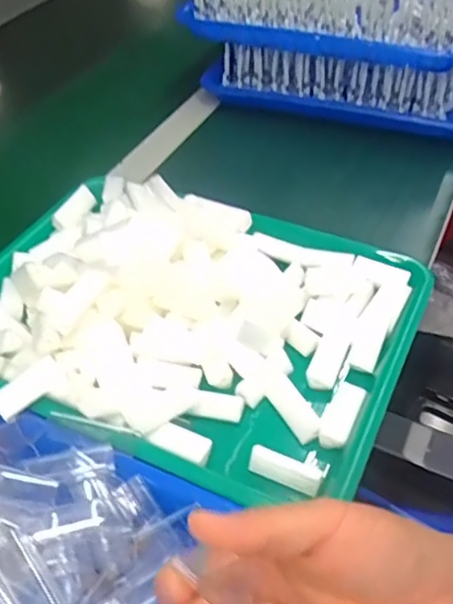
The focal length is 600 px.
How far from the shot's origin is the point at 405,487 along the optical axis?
2.135ft

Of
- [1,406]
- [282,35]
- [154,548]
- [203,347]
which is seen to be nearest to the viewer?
[154,548]

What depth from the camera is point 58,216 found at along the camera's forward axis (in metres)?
0.530

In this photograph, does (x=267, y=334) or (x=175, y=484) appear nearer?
(x=175, y=484)

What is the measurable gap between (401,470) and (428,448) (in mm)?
41

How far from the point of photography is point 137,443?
1.196 ft

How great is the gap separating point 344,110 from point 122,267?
36.6 centimetres

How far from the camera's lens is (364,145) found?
683 millimetres

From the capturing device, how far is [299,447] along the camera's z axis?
1.284ft

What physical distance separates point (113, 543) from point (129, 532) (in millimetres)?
10

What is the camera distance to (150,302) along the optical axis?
429 millimetres

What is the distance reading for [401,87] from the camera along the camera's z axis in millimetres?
662

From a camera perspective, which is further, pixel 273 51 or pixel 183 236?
pixel 273 51

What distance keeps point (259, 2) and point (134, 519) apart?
1.910ft

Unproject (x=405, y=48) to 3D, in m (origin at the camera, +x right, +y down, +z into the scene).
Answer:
(0.181, -0.256, 0.612)

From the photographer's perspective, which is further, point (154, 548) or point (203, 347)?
point (203, 347)

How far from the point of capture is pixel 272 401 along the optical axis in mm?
409

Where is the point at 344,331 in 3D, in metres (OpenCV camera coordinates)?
(0.088, 0.022, 0.443)

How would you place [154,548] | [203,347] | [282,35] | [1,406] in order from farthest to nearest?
1. [282,35]
2. [203,347]
3. [1,406]
4. [154,548]

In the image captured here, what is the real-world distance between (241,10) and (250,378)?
476mm

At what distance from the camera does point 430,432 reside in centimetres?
64.6

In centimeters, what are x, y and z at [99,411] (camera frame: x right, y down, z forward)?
(-8.0, 6.9, 37.8)

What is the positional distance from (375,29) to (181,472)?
51.6cm
